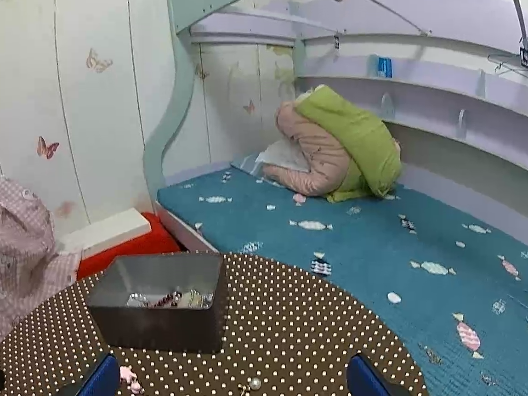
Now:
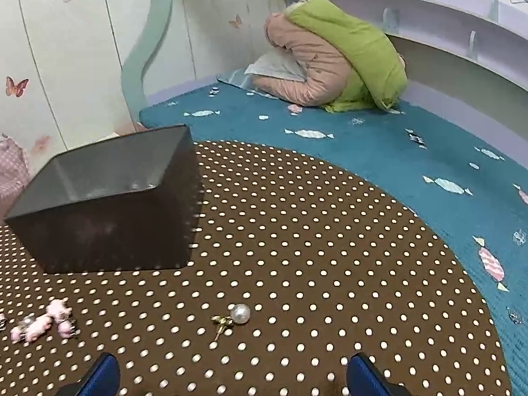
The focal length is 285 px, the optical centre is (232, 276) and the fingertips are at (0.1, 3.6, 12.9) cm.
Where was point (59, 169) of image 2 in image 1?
[122, 268]
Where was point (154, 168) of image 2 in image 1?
[199, 284]
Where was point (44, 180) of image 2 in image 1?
[110, 276]
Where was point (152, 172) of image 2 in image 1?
[197, 287]
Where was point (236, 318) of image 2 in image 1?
[252, 386]
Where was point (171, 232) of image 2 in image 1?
[212, 331]
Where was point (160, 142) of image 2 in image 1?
[203, 265]
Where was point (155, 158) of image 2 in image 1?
[199, 277]
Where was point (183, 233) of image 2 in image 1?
[217, 329]
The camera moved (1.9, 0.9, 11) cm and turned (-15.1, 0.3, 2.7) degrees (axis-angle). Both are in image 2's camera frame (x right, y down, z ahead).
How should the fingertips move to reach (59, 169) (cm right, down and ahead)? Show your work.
Same point in image 1: (122, 268)
Lens distortion: too large to triangulate
Depth ≈ 19.6 cm
Right of the camera ≈ -14.6 cm
Down from the camera ≈ -9.1 cm
From the fingertips = (right, down, depth) - fingertips = (-14.6, -9.1, 19.6) - (0.1, 3.6, 12.9) = (-14.7, -12.7, 6.7) cm
Between the fingers? no
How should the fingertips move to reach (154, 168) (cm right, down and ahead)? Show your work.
Same point in image 1: (199, 284)
Lens distortion: too large to triangulate
Depth ≈ 15.9 cm
Right of the camera ≈ -4.8 cm
Down from the camera ≈ -6.6 cm
From the fingertips = (right, down, depth) - fingertips = (-4.8, -6.6, 15.9) - (0.1, 3.6, 12.9) = (-4.9, -10.2, 3.0) cm
Between the fingers? no
